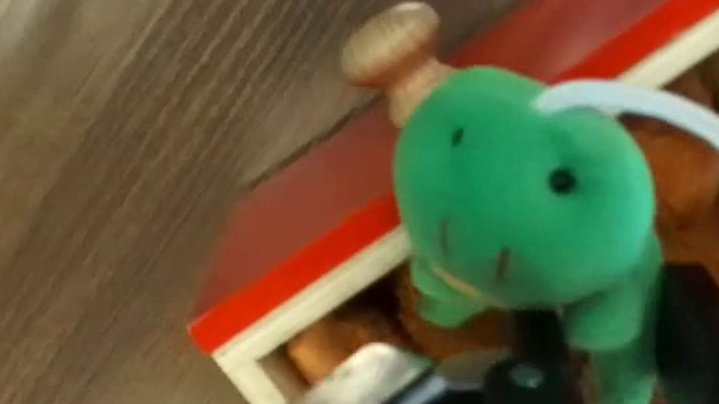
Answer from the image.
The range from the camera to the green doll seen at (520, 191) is 5.4 inches.
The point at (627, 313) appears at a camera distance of 5.6 inches.
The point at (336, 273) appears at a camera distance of 6.7 inches.
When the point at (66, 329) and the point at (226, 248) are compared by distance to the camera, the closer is the point at (226, 248).
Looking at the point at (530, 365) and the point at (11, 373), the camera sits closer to the point at (530, 365).
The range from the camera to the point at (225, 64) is 10.1 inches.
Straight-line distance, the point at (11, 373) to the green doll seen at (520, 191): 7.6 inches.
